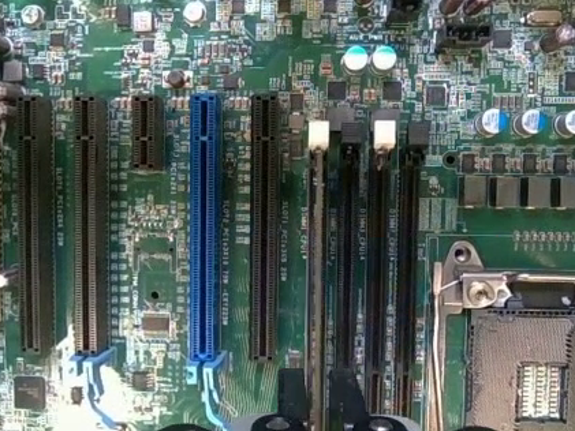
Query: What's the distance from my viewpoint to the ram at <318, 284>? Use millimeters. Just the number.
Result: 185
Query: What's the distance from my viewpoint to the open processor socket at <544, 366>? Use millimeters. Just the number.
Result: 184
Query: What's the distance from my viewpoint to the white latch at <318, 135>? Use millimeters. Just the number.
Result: 169
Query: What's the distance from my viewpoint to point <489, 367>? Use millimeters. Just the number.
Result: 185
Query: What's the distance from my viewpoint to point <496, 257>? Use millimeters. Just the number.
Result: 185
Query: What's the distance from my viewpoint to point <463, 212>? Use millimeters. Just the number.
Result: 185
